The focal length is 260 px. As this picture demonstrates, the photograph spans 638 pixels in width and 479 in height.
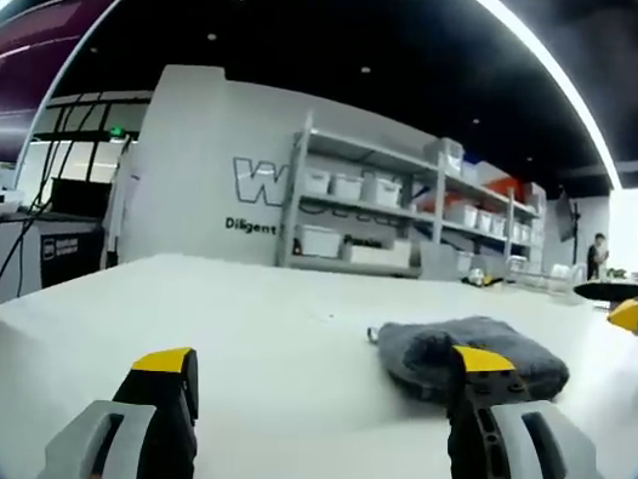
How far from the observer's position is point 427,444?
123 mm

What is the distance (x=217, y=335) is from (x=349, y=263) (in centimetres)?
215.0

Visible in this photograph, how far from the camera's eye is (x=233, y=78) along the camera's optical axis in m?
2.467

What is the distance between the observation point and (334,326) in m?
0.380

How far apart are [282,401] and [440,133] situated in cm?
395.8

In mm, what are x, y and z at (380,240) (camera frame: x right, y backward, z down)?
(737, -3052, 15)

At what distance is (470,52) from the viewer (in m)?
1.571

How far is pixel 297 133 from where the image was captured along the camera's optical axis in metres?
2.683

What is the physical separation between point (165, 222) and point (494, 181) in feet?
16.447

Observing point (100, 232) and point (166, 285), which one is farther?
point (100, 232)

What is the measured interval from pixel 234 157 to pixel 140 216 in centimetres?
117.0

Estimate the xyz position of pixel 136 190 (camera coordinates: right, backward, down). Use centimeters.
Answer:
(-183.0, -208.2, -48.4)

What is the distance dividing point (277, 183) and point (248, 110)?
3.002 feet

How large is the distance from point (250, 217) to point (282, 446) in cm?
259.5

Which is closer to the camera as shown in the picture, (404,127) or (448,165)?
(448,165)

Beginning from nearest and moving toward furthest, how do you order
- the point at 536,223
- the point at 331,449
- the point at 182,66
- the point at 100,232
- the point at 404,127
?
the point at 331,449 < the point at 100,232 < the point at 182,66 < the point at 404,127 < the point at 536,223

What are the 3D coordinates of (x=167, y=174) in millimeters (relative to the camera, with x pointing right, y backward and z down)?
(-1519, -2218, -657)

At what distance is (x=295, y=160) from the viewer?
262.9cm

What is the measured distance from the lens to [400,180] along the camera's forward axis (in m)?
3.146

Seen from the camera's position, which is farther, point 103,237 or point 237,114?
point 237,114

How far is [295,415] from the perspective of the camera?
0.512 ft

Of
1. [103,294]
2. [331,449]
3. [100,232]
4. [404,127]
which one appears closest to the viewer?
[331,449]

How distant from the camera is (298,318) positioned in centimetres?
40.4
